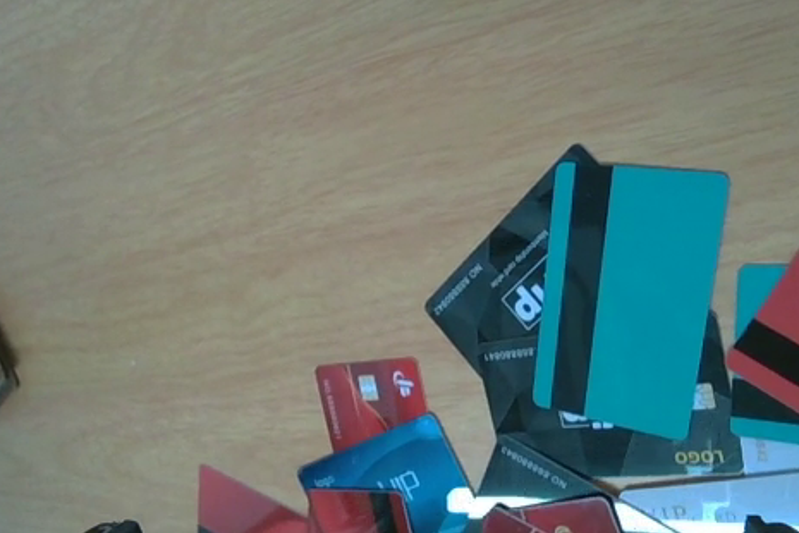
With x growing to the right, is centre_x minus the card @ (x=634, y=229)'s x greater than zero?
Answer:
No
Which side of the frame, left or right, holds the card @ (x=634, y=229)?
Answer:
Right
